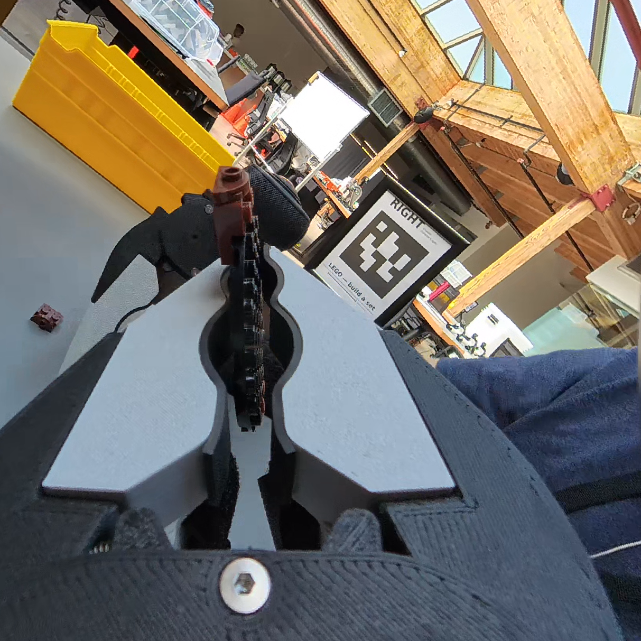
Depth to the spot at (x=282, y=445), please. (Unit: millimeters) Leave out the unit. 73
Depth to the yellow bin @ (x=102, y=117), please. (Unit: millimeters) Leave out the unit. 444
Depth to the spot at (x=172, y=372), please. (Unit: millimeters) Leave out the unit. 83
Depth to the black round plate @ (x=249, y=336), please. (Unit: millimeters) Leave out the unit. 107
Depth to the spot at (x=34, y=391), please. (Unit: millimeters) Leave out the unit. 231
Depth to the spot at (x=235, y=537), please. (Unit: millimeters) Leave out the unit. 295
